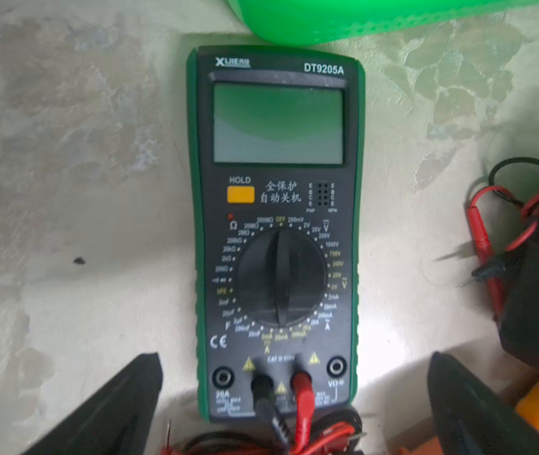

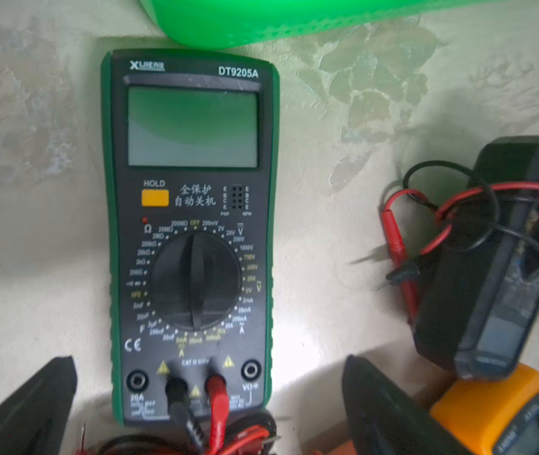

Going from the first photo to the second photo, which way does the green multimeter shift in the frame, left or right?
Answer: Left.
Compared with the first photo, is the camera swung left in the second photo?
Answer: No.
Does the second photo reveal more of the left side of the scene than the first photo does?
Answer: No.
